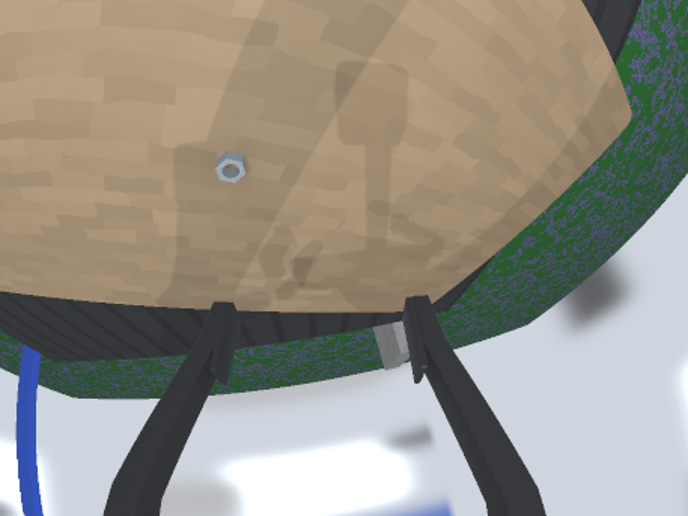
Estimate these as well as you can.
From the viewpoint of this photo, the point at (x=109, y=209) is 6.1 inches away.
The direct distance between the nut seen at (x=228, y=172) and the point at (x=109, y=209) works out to 3.7 inches.
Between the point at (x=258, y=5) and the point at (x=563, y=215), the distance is 92.1 inches.
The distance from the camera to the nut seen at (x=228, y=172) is 6.3 inches.
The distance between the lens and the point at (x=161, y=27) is 3.3 inches.
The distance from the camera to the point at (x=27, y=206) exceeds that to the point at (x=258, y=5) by 1.1 inches.
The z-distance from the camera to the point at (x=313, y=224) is 8.9 inches.
